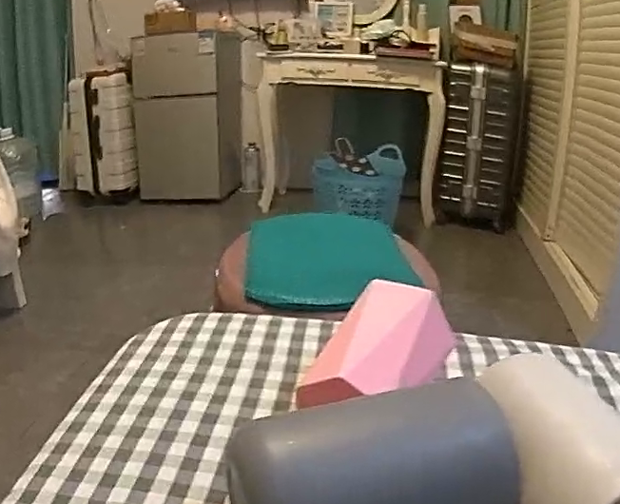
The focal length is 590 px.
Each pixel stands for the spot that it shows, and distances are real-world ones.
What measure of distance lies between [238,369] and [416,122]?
237.5 centimetres

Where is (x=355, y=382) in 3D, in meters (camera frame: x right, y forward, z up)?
(0.021, 0.263, -0.060)

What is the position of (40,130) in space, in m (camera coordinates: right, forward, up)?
(-1.515, 3.125, 0.789)

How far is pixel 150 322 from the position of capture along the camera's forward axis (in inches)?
61.62

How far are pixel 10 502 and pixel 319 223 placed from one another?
0.60 metres

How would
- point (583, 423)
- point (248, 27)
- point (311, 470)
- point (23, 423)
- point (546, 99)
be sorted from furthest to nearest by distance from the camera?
point (248, 27)
point (546, 99)
point (23, 423)
point (583, 423)
point (311, 470)

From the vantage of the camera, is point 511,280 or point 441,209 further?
point 441,209

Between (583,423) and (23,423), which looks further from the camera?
(23,423)

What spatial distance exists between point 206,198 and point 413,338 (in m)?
2.50

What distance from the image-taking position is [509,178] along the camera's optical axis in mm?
2398

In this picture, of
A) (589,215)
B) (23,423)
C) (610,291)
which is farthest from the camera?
(589,215)

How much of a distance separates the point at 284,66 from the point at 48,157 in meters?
1.58

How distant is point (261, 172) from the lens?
2.80 m

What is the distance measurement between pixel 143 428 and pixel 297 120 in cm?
251.9

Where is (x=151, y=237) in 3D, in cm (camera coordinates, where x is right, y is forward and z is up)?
(-62.4, 229.6, 7.6)

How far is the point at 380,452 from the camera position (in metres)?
0.19

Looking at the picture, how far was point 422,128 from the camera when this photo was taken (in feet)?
8.45

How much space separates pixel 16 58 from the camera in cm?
302.1

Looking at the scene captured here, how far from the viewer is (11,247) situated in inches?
60.26

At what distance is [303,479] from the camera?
0.598ft

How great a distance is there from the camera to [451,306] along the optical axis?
1724 mm

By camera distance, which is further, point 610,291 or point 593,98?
point 593,98

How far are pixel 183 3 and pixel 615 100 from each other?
209.6 centimetres
